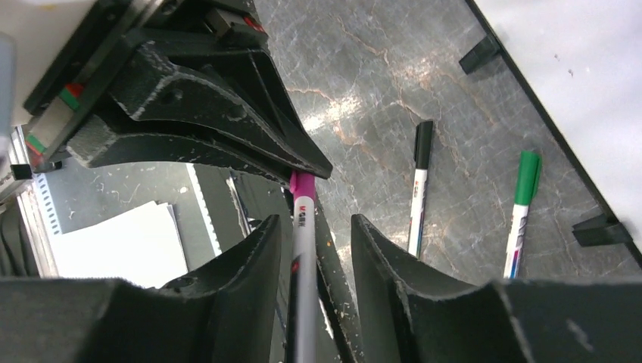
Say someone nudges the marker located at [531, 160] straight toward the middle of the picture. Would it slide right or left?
left
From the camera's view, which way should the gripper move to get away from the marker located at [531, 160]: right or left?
left
